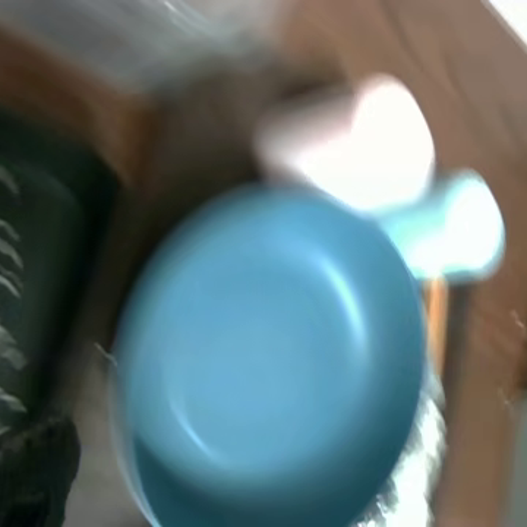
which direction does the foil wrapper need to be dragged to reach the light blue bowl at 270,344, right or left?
Left.
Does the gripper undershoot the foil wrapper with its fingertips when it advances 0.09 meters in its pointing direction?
Yes.
